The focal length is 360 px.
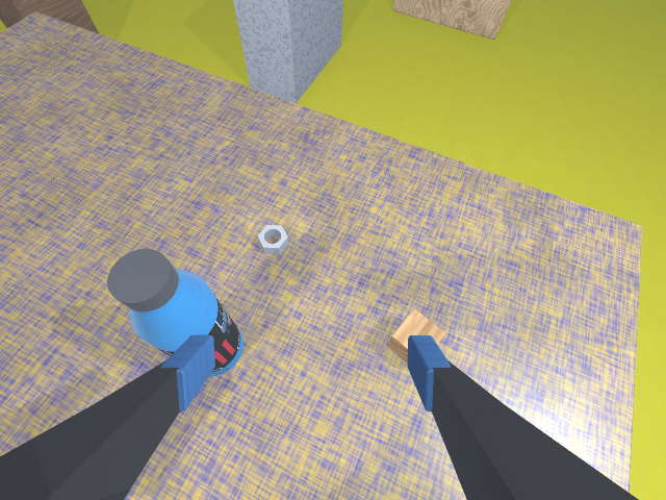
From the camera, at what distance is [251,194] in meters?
0.388

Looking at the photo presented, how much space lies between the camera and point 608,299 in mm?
341

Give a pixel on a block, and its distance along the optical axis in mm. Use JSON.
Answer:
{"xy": [412, 327], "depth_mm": 290}

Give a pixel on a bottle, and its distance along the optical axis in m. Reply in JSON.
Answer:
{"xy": [173, 306], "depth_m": 0.193}

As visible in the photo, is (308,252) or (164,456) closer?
(164,456)

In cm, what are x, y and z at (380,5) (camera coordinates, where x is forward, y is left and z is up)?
(193.4, -25.6, 132.0)

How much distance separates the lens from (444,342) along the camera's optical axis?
0.317 m

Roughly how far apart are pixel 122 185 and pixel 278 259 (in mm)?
196

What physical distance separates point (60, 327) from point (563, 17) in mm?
2568

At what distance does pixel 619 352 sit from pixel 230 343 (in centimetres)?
33.5

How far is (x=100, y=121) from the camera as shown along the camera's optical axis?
0.435 metres

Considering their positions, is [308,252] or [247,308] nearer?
[247,308]

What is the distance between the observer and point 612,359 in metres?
0.313

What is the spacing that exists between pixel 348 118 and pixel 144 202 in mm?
1261

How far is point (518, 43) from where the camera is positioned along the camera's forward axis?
1804mm

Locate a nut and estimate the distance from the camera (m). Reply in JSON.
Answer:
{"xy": [273, 232], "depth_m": 0.358}

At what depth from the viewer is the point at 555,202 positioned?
0.395 meters

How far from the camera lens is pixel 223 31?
5.824 feet

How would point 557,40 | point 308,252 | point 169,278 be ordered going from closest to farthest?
point 169,278 → point 308,252 → point 557,40

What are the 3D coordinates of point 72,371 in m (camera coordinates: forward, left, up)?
(0.295, 0.216, -0.100)
